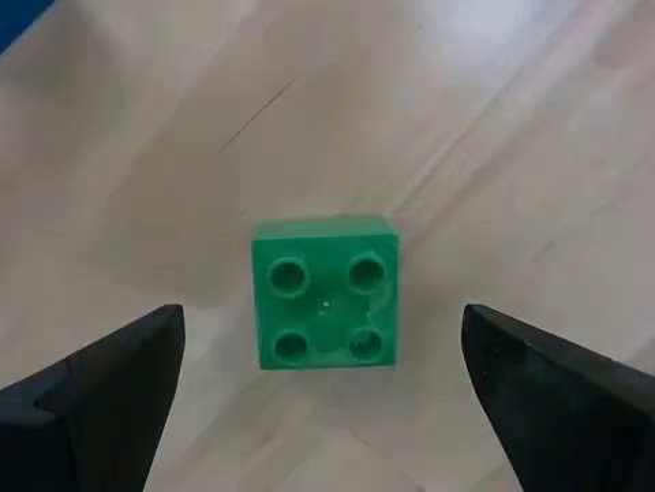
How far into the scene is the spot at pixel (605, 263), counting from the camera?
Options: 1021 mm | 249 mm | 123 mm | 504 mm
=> 123 mm
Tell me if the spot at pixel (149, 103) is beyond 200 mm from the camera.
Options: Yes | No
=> No
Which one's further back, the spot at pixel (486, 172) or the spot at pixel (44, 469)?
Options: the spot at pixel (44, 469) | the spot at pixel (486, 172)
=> the spot at pixel (486, 172)
